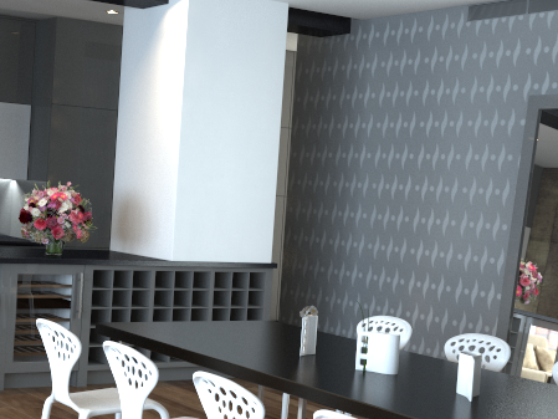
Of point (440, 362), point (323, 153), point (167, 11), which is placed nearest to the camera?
point (440, 362)

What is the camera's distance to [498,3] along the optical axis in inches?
325

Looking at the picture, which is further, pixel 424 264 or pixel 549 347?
pixel 424 264

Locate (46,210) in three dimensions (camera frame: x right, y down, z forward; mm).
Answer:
(-1675, 7, 7839)

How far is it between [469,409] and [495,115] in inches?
171

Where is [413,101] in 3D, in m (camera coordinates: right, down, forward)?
(1.05, -0.86, 8.91)

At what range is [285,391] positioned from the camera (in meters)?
4.58

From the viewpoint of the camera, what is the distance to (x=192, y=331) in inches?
231

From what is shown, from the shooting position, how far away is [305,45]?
1005cm

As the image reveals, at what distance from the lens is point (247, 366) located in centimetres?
484

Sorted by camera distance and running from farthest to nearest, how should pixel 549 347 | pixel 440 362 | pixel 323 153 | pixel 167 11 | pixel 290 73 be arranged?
1. pixel 290 73
2. pixel 323 153
3. pixel 167 11
4. pixel 549 347
5. pixel 440 362

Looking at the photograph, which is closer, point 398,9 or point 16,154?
point 398,9

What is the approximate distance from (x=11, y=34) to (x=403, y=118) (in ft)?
12.5

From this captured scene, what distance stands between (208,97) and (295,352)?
3.44m

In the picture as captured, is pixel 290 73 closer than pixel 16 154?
No

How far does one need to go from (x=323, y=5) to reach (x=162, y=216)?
2.12 m

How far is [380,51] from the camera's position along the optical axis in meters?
9.24

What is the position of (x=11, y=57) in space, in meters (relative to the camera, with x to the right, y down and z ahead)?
(-2.51, -1.43, 10.22)

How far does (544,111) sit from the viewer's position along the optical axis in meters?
7.84

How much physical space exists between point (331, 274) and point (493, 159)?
6.57 feet

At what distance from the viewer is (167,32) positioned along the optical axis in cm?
846

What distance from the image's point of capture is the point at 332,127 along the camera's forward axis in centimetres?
969

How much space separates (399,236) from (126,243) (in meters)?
2.20
